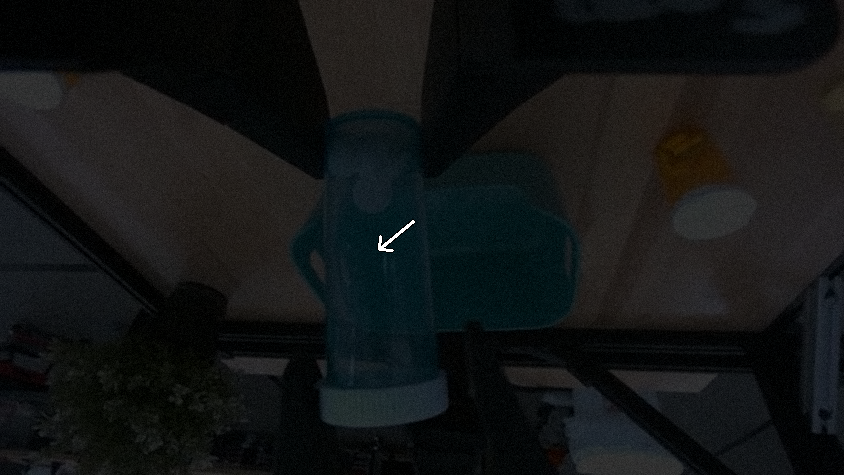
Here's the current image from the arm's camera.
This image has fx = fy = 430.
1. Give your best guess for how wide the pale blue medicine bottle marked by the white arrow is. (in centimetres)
about 2.3 cm
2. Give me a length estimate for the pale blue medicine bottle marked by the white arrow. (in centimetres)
about 6.7 cm
